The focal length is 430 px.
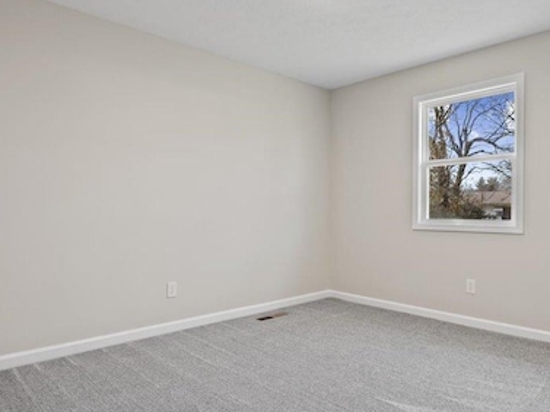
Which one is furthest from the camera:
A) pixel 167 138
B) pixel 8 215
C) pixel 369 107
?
pixel 369 107

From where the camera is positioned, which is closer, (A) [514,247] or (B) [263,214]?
(A) [514,247]

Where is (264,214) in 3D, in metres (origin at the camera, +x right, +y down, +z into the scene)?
(-0.08, 0.09, 4.46)

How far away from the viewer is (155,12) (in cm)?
331

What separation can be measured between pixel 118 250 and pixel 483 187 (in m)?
3.12

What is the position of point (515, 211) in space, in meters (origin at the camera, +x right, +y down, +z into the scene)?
(2.00, 0.04, 3.31)

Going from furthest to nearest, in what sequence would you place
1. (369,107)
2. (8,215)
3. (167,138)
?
(369,107)
(167,138)
(8,215)

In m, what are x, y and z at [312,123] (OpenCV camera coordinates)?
(0.46, -0.94, 4.91)

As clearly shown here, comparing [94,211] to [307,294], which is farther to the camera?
[307,294]

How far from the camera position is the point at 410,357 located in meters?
2.91

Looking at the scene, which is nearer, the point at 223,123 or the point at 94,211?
the point at 94,211

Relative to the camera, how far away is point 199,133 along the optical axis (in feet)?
13.1

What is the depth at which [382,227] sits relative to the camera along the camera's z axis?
14.5ft

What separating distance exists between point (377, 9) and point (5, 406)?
3.29m

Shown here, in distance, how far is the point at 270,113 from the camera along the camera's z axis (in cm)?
453

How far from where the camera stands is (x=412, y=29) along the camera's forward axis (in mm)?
3293

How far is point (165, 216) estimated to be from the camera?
3.79m

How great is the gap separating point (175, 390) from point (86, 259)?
1.34m

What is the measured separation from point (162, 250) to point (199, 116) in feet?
4.03

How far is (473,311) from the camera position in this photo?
3.57 m

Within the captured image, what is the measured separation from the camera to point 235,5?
3.10m

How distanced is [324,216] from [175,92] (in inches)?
83.9

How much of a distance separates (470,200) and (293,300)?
2.10 m
